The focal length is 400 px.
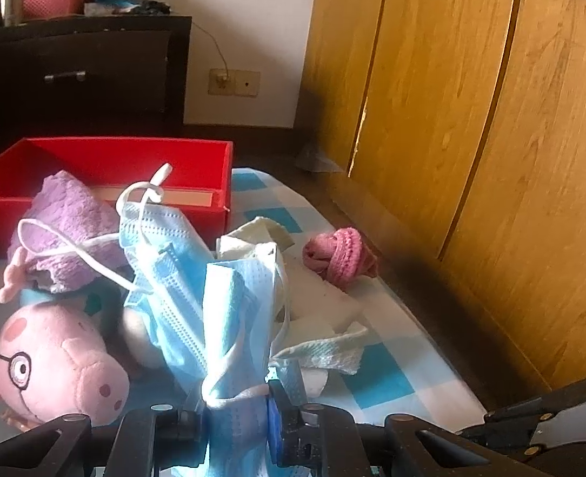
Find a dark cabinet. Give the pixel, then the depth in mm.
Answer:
(68,77), 719 mm

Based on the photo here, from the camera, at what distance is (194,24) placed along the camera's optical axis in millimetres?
1115

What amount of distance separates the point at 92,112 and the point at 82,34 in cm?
18.2

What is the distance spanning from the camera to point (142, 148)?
1.524ft

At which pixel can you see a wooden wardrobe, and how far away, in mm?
(512, 147), 592 mm

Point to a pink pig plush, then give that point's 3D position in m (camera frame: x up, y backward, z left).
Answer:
(52,364), at (-0.059, -0.164, 0.116)

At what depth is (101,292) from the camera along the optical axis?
9.15 inches

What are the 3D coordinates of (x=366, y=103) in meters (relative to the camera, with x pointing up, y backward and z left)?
(0.346, -0.984, -0.191)

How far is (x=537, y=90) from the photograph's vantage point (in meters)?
0.526

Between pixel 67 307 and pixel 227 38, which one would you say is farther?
pixel 227 38

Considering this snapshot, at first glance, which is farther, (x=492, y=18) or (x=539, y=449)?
(x=492, y=18)

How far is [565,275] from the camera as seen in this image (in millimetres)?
501

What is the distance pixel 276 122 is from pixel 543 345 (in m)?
1.112

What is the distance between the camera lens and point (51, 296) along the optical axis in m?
0.206

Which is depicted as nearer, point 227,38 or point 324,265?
point 324,265

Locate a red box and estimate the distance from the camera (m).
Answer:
(79, 160), 0.458 m

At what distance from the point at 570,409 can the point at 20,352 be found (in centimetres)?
29.2

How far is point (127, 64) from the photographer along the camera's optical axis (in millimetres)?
758

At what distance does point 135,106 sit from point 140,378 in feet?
2.407

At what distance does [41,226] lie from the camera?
21.2 cm

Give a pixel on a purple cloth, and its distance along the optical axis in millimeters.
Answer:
(68,223), 221 millimeters

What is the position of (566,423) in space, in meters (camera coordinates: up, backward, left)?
(-0.083, -0.151, -0.140)
